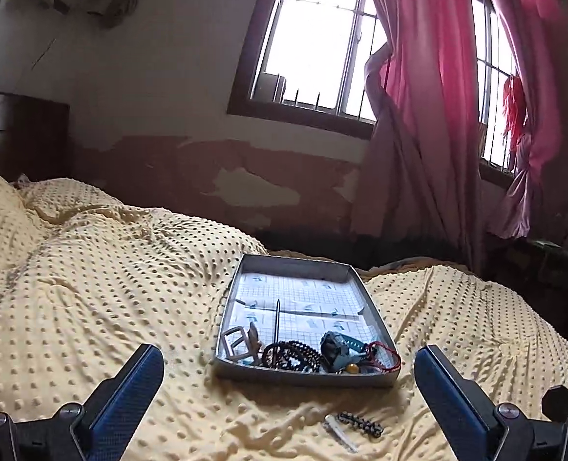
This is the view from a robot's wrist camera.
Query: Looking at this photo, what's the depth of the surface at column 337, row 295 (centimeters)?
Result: 59.1
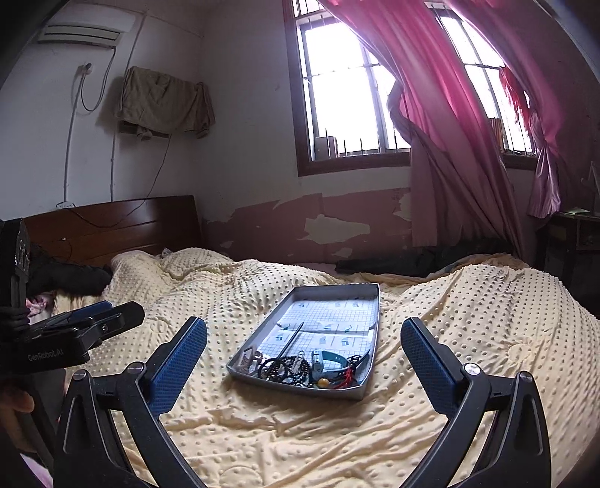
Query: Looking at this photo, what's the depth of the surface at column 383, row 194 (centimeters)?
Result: 114.1
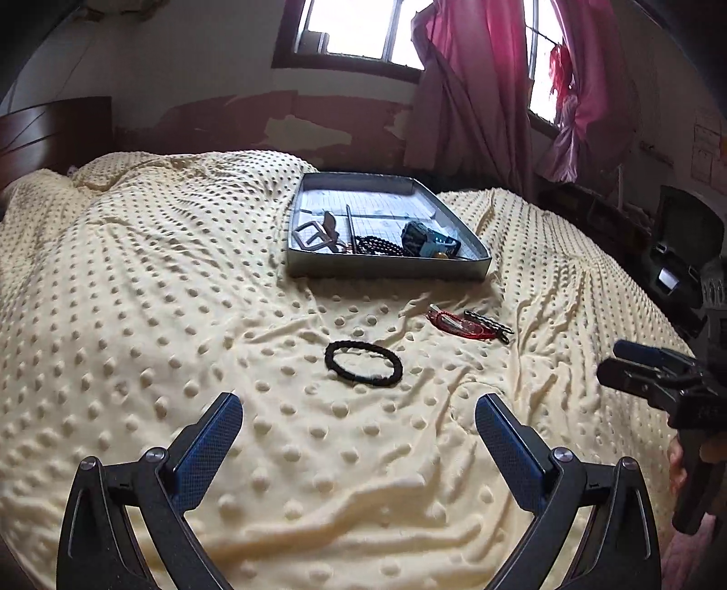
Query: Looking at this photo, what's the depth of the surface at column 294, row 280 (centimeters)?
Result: 28.3
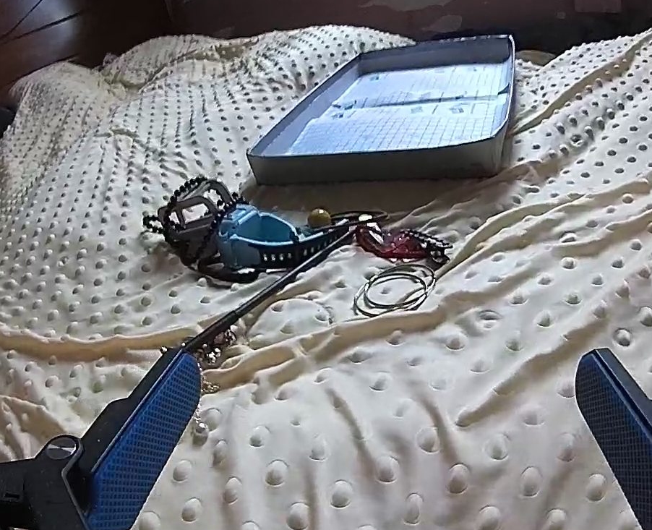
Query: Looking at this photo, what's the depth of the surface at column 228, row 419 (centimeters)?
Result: 20.2
